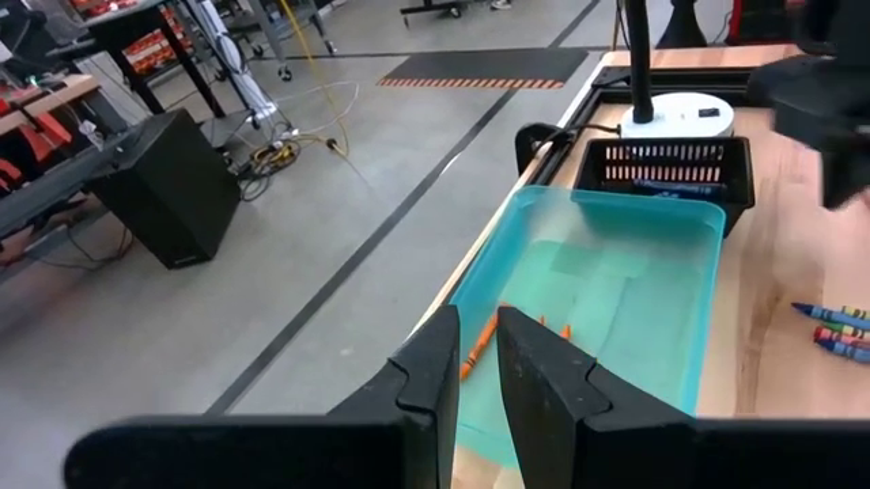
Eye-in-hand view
Operator: Estimate the straight-line distance from the gripper tips to the teal tray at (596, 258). [inches]
Robot: 14 inches
Operator: Estimate the straight-line distance from the gripper tips to the blue crayon at (813, 311). [inches]
Robot: 14 inches
